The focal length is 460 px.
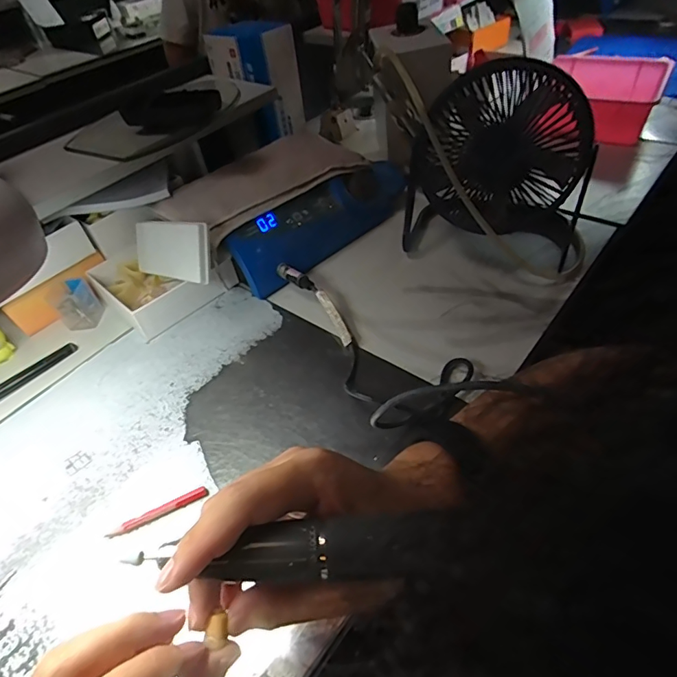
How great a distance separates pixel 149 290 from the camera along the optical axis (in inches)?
21.38

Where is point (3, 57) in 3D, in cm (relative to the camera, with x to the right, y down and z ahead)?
(-114.9, -96.3, 157.8)

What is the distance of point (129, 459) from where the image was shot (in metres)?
0.396

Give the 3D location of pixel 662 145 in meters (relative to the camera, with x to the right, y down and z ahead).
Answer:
(0.479, -0.284, 0.681)

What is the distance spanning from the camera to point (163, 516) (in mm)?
352

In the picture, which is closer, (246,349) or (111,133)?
(246,349)

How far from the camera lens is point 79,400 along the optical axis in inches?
17.62

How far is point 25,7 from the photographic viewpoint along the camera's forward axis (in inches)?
62.23

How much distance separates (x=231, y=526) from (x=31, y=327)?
1.517ft

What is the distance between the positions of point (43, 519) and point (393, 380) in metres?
0.308

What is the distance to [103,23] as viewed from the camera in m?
1.627

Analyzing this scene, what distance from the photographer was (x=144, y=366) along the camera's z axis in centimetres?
47.1

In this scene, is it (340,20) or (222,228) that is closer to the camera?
(222,228)

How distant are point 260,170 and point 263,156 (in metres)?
0.032

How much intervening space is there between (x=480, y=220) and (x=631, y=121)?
398mm

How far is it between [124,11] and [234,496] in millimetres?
2339

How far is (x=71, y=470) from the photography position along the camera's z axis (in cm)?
39.4

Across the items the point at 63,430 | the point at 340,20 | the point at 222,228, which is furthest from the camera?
the point at 340,20

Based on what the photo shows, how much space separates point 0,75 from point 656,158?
1821mm

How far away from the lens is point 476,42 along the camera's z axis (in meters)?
1.053

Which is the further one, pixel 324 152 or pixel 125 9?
pixel 125 9

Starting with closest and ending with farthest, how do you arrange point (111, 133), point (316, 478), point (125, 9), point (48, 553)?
point (316, 478), point (48, 553), point (111, 133), point (125, 9)

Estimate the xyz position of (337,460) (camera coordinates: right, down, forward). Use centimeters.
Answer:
(-0.1, 6.1, 23.1)
